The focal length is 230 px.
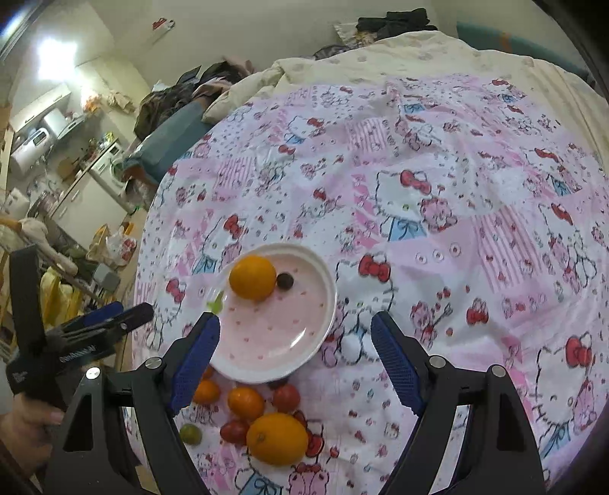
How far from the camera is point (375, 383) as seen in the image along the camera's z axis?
0.198 m

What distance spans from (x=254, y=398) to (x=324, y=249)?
0.704 feet

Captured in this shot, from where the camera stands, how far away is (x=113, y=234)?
1.607m

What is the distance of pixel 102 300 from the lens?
113.9cm

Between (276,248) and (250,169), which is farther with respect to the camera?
(250,169)

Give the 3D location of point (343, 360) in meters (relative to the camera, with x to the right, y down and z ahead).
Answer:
(0.052, 0.113, 0.227)

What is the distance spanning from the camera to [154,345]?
1.022 feet

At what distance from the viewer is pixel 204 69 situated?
1056mm

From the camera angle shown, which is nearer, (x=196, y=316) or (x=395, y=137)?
(x=196, y=316)

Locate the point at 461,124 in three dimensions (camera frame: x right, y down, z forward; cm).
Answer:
(32.9, -25.6, 32.5)

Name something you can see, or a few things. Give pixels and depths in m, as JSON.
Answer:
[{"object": "plate", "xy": [319, 328], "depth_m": 0.256}, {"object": "cherry tomatoes", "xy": [286, 398], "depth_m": 0.210}, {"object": "bigger orange", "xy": [277, 439], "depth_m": 0.167}]

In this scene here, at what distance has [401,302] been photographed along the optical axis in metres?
0.235

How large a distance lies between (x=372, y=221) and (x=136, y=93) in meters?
3.534

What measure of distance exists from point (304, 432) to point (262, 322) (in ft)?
0.513

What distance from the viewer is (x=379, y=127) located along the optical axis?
0.414m

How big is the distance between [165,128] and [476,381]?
781 mm

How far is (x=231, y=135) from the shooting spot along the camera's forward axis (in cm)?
59.2

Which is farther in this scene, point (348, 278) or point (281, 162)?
point (281, 162)
